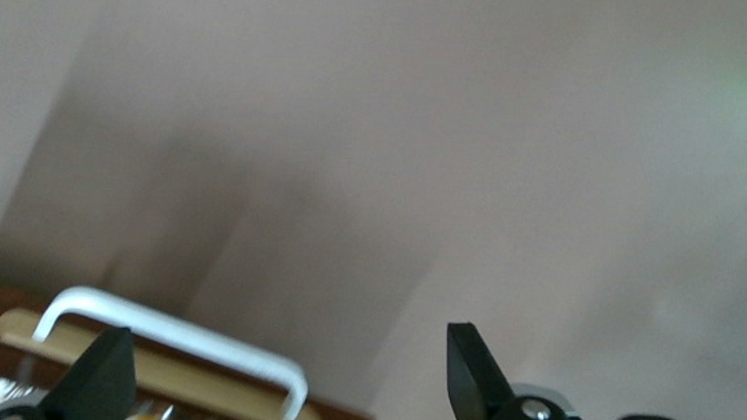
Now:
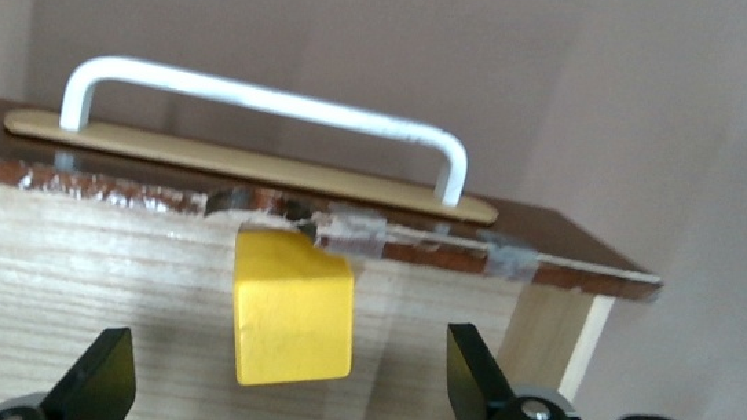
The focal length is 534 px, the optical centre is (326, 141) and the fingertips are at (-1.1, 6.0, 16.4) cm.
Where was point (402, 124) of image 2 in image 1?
[266, 364]
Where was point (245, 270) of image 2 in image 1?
out of view
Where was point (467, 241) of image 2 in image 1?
out of view
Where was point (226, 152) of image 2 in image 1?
[145, 359]
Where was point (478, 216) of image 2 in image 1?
out of view
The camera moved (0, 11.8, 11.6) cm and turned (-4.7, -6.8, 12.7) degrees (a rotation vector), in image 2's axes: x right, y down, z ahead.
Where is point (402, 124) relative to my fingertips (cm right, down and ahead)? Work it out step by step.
Same point in image 1: (266, 364)
Lens distortion: small
Without the rotation = (266, 364) rotated by (4.7, 6.8, -12.7) degrees = (374, 315)
Shift in y = 315 - 124 = 191 px
Pixels from centre = 315 - 141 = 174 px
Depth = (focal length · move down - pixels from centre · move ahead) / shift = (534 · 11.8 - 174 · 11.6) / 191 = (6301.2 - 2018.4) / 191 = 4282.8 / 191 = 22.4 cm
Right of the camera = (x - centre x) · depth / focal length = (402 - 326) · 22.4 / 534 = 3.2 cm
Down from the camera = (y - centre y) · depth / focal length = (124 - 141) · 22.4 / 534 = -0.7 cm
From the fingertips = (right, down, depth) - fingertips = (3.2, -0.7, 22.4) - (-1.1, 6.0, 16.4) = (4.3, -6.7, 6.0) cm
Would closing now pinch that exact spot? no
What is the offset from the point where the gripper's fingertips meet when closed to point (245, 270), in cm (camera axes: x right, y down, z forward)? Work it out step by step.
Same point in image 1: out of view, so can't triangulate
Depth ≈ 21.6 cm
Right of the camera = (x - centre x) · depth / focal length = (245 - 326) · 21.6 / 534 = -3.3 cm
Down from the camera = (y - centre y) · depth / focal length = (270 - 141) · 21.6 / 534 = 5.2 cm
From the fingertips = (right, down, depth) - fingertips = (-3.3, 5.2, 21.6) - (-1.1, 6.0, 16.4) = (-2.2, -0.8, 5.2) cm
Would closing now pinch that exact spot? no
